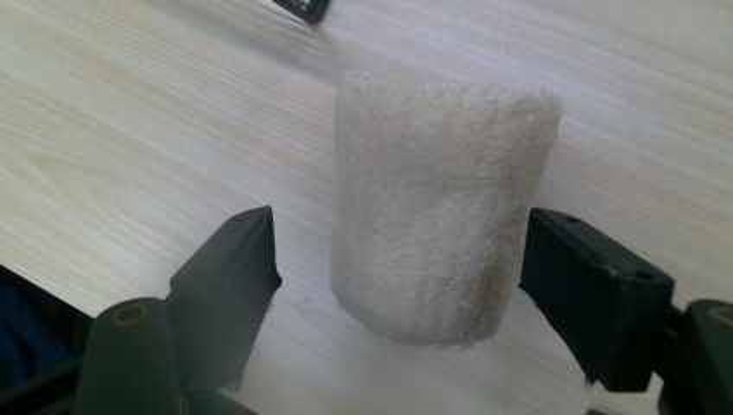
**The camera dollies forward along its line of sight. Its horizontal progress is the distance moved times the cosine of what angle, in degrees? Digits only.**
74

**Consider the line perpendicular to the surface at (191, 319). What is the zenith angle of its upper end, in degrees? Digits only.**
13

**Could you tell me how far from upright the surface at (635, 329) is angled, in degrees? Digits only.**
82

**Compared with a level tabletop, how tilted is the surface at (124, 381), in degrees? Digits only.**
84

